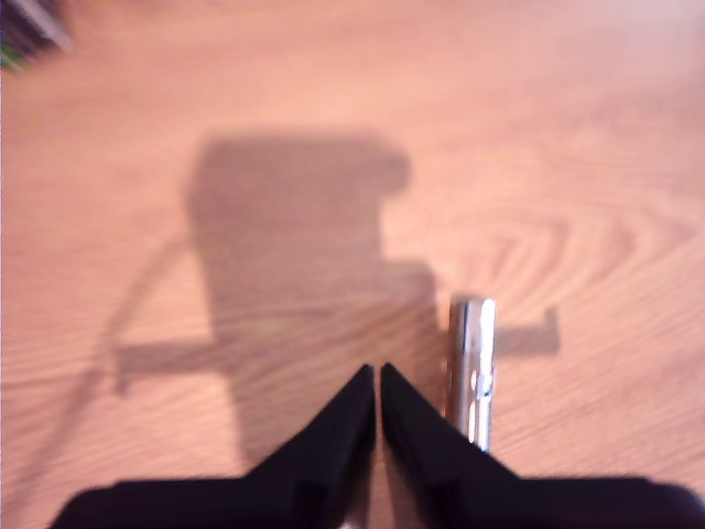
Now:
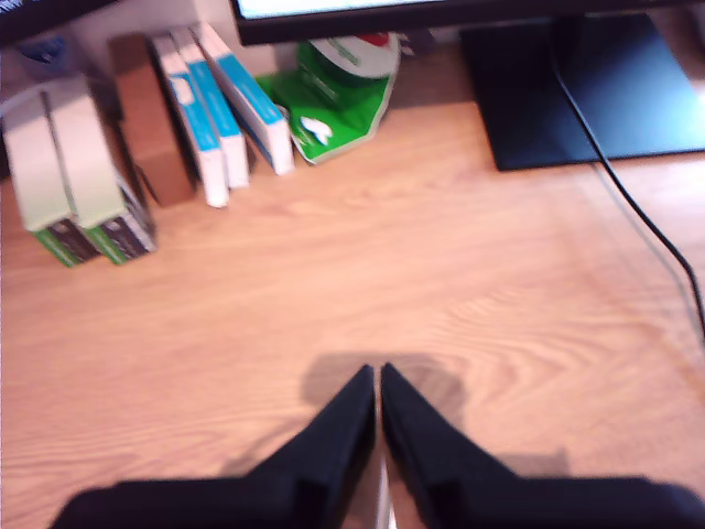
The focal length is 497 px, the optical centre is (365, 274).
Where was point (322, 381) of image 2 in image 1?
[363, 257]
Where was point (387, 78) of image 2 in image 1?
out of view
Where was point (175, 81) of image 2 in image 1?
out of view
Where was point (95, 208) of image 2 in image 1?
out of view
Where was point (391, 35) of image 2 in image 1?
out of view
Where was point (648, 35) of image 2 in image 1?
out of view
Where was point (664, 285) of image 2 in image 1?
out of view
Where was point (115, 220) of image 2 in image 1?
out of view
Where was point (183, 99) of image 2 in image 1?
out of view
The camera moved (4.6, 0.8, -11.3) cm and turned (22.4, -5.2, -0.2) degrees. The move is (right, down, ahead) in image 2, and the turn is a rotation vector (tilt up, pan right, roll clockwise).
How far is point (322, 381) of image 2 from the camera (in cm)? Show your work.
Match in image 1: (363, 257)
Lens distortion: small
Without the rotation = (363, 257) rotated by (-22.4, 5.2, 0.2) degrees = (410, 460)
Disparity in x = 410 − 322 = 88 px
Pixels from centre = 410 − 365 = 45 px
Depth = (focal length × move right − pixels from centre × move ahead) / disparity = (497 × 4.6 − 45 × (-11.3)) / 88 = (2286.2 − (-508.5)) / 88 = 2794.7 / 88 = 31.8 cm
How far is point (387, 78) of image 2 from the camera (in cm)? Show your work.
Match in image 1: out of view, so can't triangulate
Depth by eye ≈ 40.3 cm
